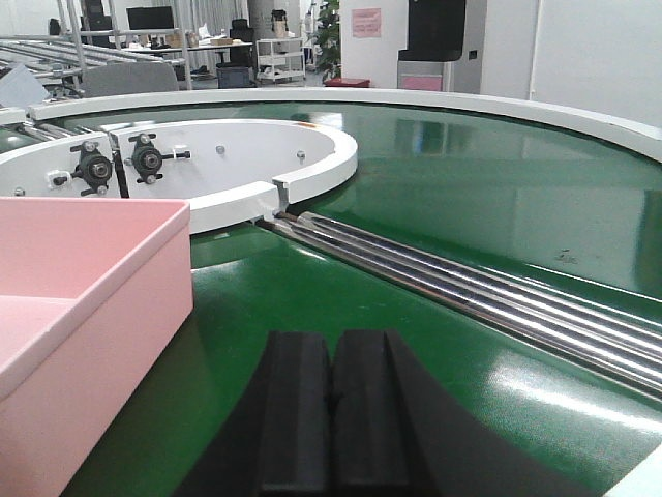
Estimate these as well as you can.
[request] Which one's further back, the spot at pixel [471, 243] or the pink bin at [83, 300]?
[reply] spot at pixel [471, 243]
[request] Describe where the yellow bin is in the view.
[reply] The large bin in view is pink rather than yellow, and it is at the left edge.
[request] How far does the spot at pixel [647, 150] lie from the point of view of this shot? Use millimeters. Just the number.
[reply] 876
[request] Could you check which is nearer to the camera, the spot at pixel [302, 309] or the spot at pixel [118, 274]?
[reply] spot at pixel [118, 274]
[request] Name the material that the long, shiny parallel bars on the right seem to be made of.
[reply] Polished metal
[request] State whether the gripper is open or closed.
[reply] Closed, or very nearly so
